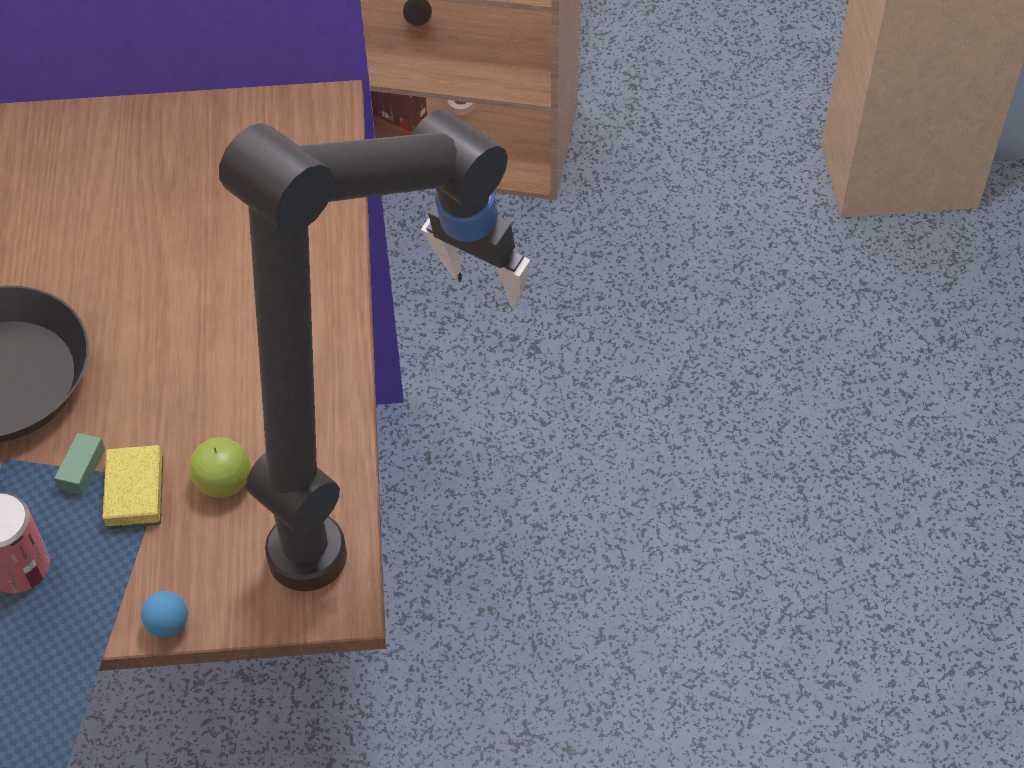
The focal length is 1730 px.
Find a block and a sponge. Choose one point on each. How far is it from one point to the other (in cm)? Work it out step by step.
Block: at (79, 463), depth ≈ 209.5 cm
Sponge: at (133, 487), depth ≈ 207.1 cm
Gap across the image ≈ 7.6 cm
Depth gap = 209.5 - 207.1 = 2.4 cm
Total distance = sqrt(gap across the image^2 + depth gap^2) = sqrt(7.6^2 + 2.4^2) = 8.0 cm
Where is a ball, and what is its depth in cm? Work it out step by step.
Location: (164, 614)
Edges: (141, 614), (187, 614)
Span in the image = 187 - 141 = 46 px
Physical span ≈ 5.1 cm
Distance = focal length * physical span / span in the image = 1730 * 5.1 / 46 = 191.8 cm
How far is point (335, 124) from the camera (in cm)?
246.2
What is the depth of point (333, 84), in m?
2.510
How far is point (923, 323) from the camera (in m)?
3.263
